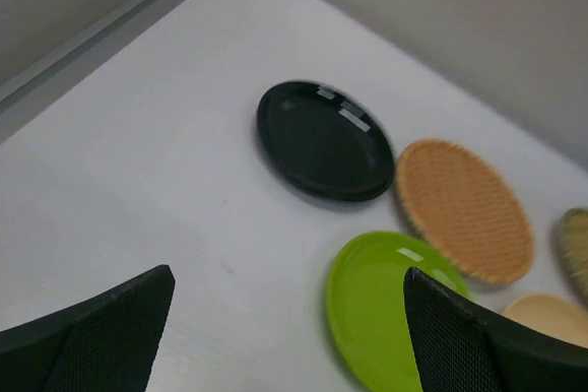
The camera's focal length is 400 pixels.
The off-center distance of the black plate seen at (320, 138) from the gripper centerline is 2.2 centimetres to the right.
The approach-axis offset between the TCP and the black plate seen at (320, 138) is 23.5 centimetres.
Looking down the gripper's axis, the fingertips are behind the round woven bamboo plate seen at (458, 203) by 21.1 centimetres.
